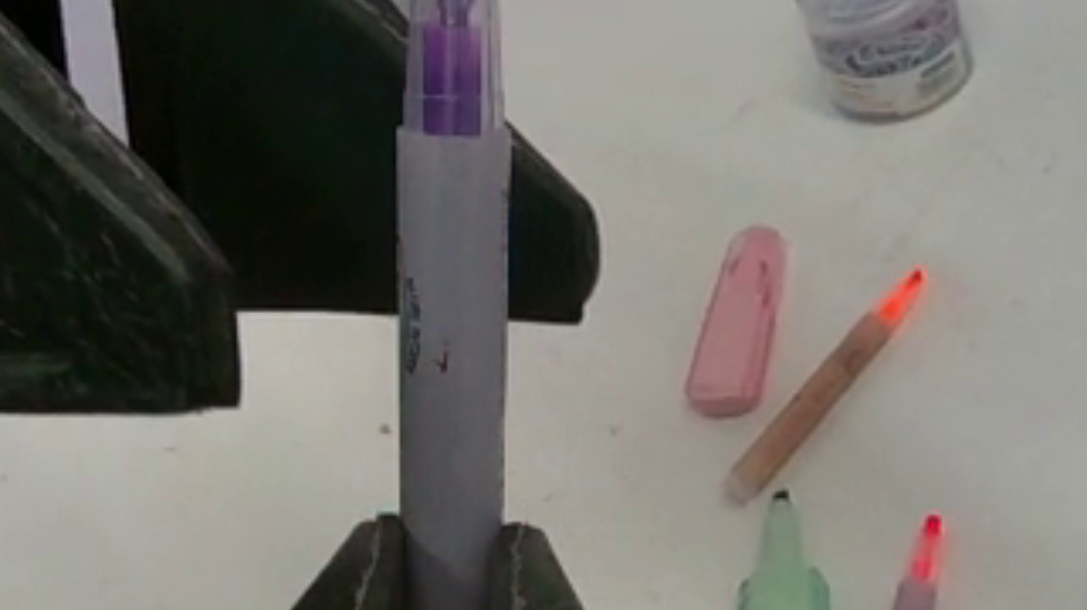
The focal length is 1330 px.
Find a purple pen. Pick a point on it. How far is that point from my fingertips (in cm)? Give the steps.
Where the fingertips would meet: at (452, 560), depth ~ 14.9 cm
Purple pen: at (452, 154), depth ~ 12.6 cm
Forward = object depth - fingertip depth = 12.6 - 14.9 = -2.3 cm
Right of the fingertips ~ 0.1 cm
Down from the fingertips ~ -4.1 cm
Distance = sqrt(forward**2 + right**2 + down**2) = sqrt((-2.3)**2 + 0.1**2 + (-4.1)**2) = 4.7 cm
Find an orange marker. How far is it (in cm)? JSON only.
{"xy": [841, 367], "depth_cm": 45.4}
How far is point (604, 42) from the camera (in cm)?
65.4
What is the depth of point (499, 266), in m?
0.133
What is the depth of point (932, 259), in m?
0.474
